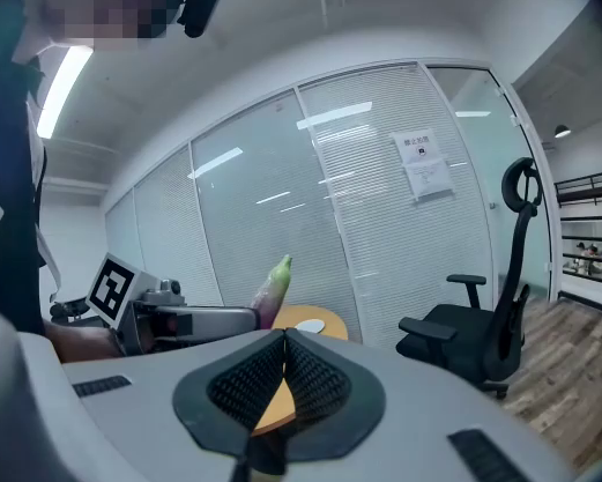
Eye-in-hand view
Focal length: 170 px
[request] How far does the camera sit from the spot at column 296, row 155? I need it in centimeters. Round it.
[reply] 121 cm
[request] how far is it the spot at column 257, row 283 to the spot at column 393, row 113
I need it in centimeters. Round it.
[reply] 164 cm
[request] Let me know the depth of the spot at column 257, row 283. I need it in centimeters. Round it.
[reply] 131 cm
